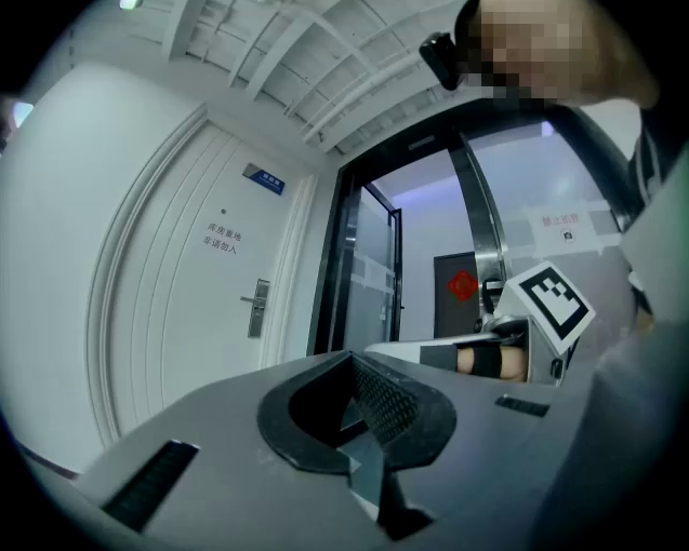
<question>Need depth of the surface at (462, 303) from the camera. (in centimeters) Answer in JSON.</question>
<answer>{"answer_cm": 301.3}</answer>
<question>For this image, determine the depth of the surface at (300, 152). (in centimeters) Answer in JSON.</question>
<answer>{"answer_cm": 112.8}</answer>
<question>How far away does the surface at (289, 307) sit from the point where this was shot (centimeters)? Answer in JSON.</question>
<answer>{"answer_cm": 94.2}</answer>
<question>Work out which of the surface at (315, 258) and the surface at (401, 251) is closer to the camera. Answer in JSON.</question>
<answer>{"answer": "surface at (315, 258)"}</answer>
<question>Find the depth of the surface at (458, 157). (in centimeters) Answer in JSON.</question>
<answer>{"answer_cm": 78.4}</answer>
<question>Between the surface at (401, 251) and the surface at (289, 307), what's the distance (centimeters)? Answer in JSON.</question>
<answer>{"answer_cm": 132.3}</answer>
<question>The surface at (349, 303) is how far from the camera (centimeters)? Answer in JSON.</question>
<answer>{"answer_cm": 110.7}</answer>
